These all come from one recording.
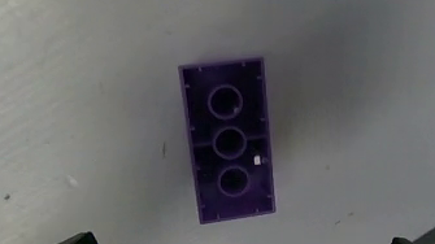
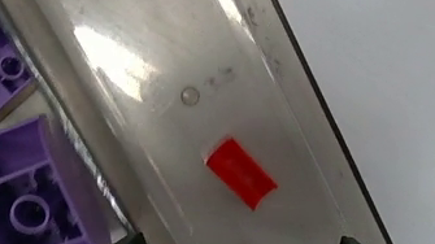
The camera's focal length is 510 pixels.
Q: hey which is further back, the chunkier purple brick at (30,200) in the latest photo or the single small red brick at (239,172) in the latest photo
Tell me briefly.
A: The single small red brick is the farther one.
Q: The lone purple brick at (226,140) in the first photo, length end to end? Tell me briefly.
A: I'd put the lone purple brick at (226,140) in the first photo at 5.9 cm.
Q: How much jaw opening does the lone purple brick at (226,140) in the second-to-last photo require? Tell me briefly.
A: Approximately 2.9 cm.
